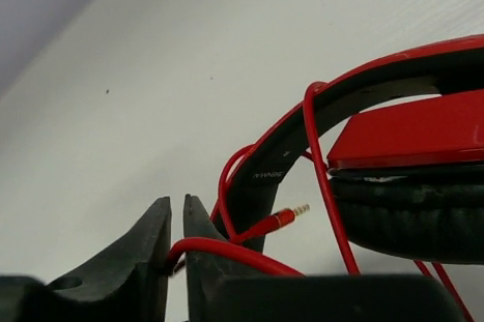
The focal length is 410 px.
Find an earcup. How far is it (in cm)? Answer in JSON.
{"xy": [460, 218], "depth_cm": 9.2}
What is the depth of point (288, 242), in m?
0.296
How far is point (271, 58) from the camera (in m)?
0.350
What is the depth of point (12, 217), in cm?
55.9
